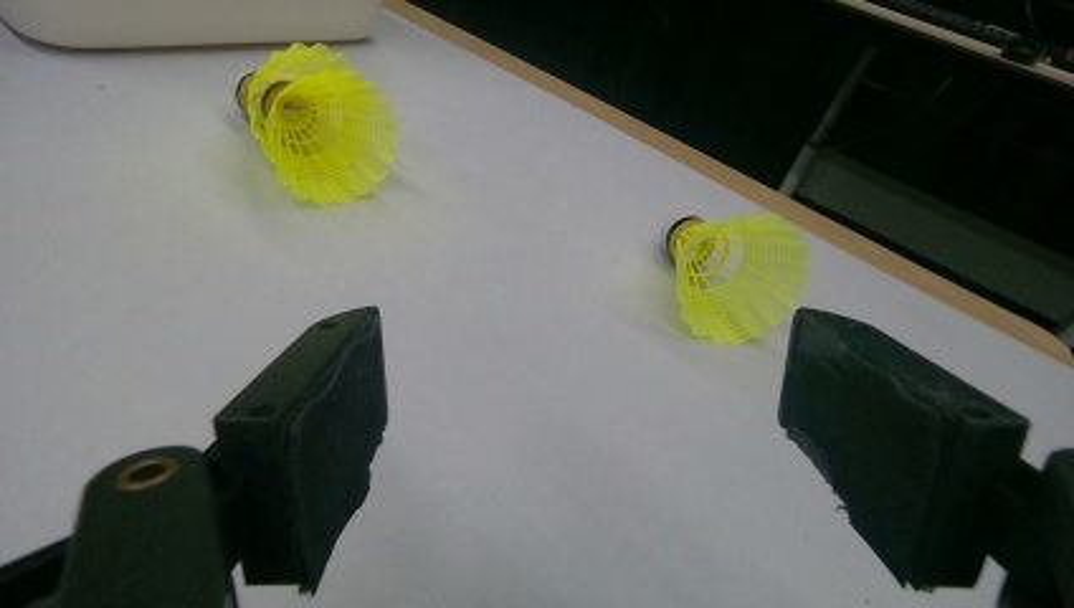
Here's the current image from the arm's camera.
Estimate the larger yellow shuttlecock located at x=315, y=120's real width, not how big it looks in the image. Answer in cm.

6.3 cm

I'd like to know the distance between the larger yellow shuttlecock located at x=315, y=120 and the smaller shuttlecock located at x=738, y=277. Answer in cm.

23.6 cm

